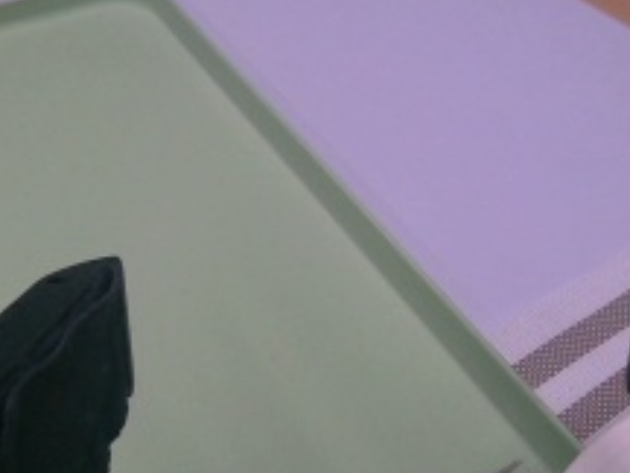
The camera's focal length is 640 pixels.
Looking at this photo, what's the depth of the point at [141, 287]?
Answer: ~24cm.
i need the depth for the point at [409, 112]
Answer: ~32cm.
please estimate depth for the point at [97, 235]
Answer: ~26cm.
Compare the depth of the point at [401, 112] and the point at [150, 246]. Which is farther?
Answer: The point at [401, 112].
Let me know the depth of the point at [42, 211].
Answer: ~26cm.
distance camera the point at [456, 188]
Answer: ~29cm.
Between the point at [150, 246] and the point at [456, 188], how far is it?
Answer: ~14cm.
